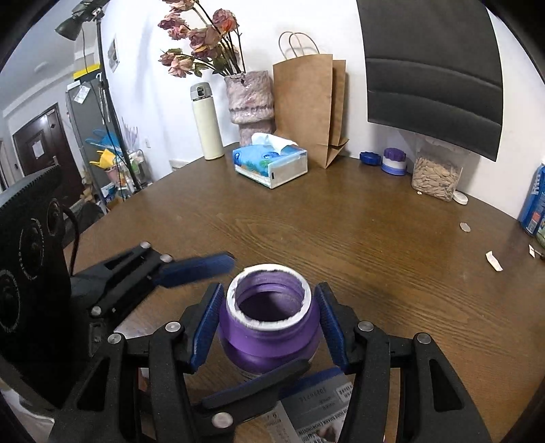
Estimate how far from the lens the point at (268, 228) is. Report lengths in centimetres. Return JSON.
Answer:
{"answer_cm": 29.9}
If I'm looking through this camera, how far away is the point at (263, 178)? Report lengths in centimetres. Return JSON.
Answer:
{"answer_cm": 38.8}
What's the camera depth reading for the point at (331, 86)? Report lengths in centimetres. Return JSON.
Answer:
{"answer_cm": 34.3}
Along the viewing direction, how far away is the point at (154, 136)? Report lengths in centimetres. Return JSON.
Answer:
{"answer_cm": 119.6}
